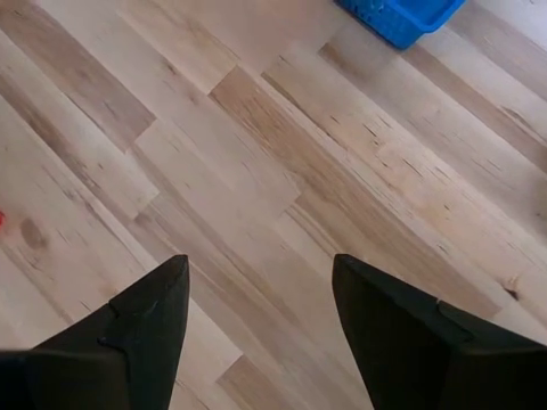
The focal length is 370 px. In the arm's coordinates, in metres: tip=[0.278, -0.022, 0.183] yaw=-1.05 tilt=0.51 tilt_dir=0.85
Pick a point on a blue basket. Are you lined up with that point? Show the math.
Blue basket: pixel (400, 18)
Spot straight below the gripper: (288, 257)
Offset right in the image ≈ 0.084 m
Offset up in the image ≈ 0.170 m
Image right, in the arm's axes = (cos(yaw), sin(yaw)) = (cos(-1.05), sin(-1.05)) = (0.498, -0.867)
Image up, in the arm's axes = (-sin(yaw), cos(yaw)) = (0.867, 0.498)
Move = offset right × image right + offset up × image up = 0.084 × (0.498, -0.867) + 0.170 × (0.867, 0.498) = (0.189, 0.012) m
New position = tip + move = (0.278, -0.022) + (0.189, 0.012) = (0.467, -0.010) m
Length of the move = √(0.189² + 0.012²) = 0.189 m
Lined up (within 0.02 m)? 0.189 ≥ 0.02, so no
